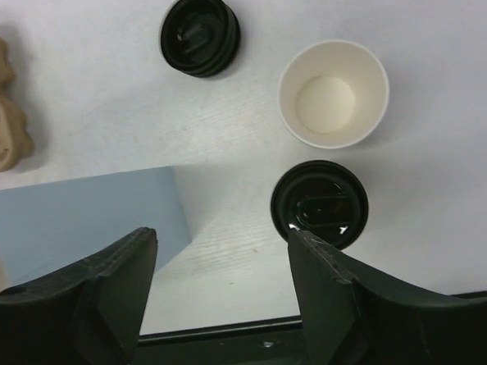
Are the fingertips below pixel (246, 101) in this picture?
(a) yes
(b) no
a
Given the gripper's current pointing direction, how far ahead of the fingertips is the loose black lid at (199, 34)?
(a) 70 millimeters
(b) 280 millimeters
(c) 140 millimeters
b
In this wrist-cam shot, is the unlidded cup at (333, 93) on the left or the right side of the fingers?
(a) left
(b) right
b
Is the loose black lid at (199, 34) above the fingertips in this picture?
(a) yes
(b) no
a
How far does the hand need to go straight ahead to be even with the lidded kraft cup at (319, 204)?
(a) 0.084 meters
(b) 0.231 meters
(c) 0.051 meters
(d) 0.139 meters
a
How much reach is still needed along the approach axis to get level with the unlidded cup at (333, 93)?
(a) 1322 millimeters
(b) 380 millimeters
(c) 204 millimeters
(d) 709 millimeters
c
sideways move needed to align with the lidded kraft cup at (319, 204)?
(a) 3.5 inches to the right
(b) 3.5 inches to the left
a
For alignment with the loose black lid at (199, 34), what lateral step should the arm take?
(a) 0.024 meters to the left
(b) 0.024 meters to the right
a
